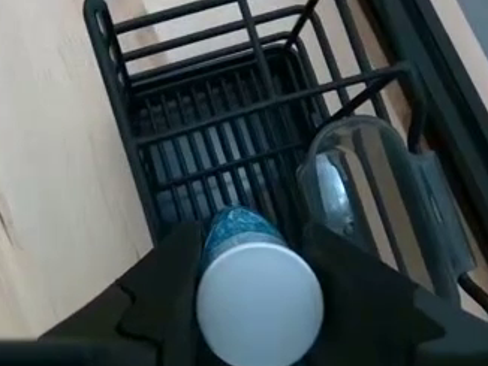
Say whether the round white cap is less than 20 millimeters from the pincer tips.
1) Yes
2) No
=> 2)
